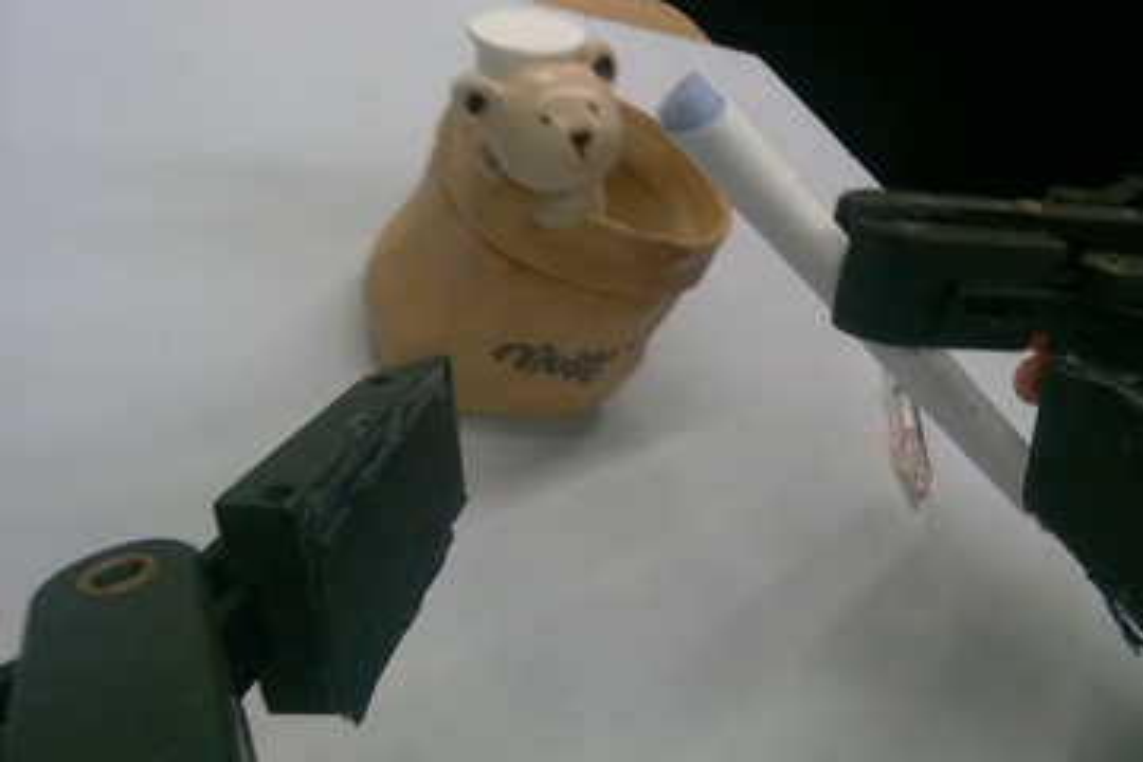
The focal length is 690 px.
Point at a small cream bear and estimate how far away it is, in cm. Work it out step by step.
Position in the image: (544, 115)
Edge pixels: (530, 67), (569, 224)
Apparent size = sqrt((569 - 530)^2 + (224 - 67)^2) = 162 px
Physical size ≈ 3.2 cm
Distance = focal length * physical size / apparent size = 690 * 3.2 / 162 = 13.6 cm
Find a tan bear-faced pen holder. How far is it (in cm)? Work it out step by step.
Position in the image: (515, 293)
Edge pixels: (419, 187), (657, 320)
Apparent size = sqrt((657 - 419)^2 + (320 - 187)^2) = 273 px
Physical size ≈ 6.9 cm
Distance = focal length * physical size / apparent size = 690 * 6.9 / 273 = 17.4 cm
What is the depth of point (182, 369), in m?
0.164
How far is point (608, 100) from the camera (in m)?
0.140
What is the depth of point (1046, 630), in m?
0.277
